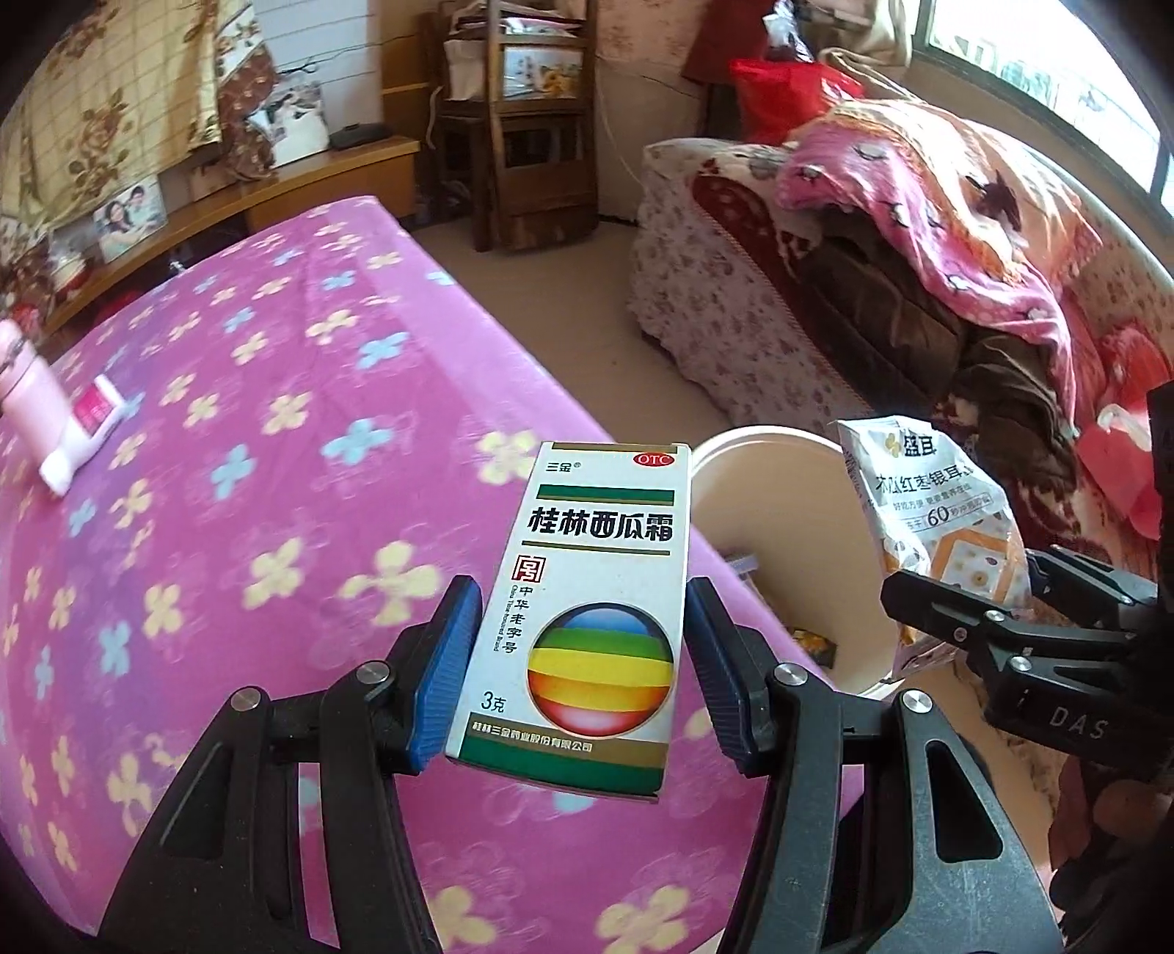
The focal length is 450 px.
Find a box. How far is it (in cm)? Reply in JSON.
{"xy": [569, 690], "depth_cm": 9.4}
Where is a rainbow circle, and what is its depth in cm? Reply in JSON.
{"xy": [601, 664], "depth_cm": 9.8}
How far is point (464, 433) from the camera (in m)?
0.260
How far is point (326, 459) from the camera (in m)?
0.242
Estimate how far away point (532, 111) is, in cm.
101.6
